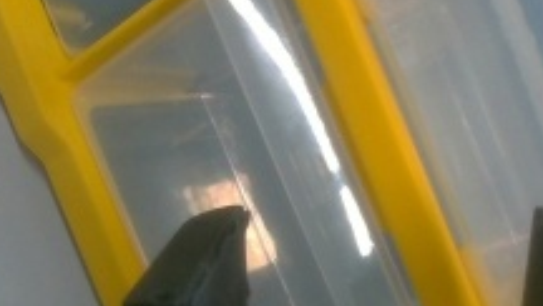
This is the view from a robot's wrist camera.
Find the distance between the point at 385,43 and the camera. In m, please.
The point at 385,43 sits about 0.132 m away.

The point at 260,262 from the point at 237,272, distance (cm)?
The distance is about 5.9 cm.

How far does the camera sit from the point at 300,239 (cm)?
Around 14.3 cm.

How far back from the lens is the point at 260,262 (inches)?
Roughly 6.0 in.

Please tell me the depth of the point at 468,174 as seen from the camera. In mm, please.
It's about 124 mm away.

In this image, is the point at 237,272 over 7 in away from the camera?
No.

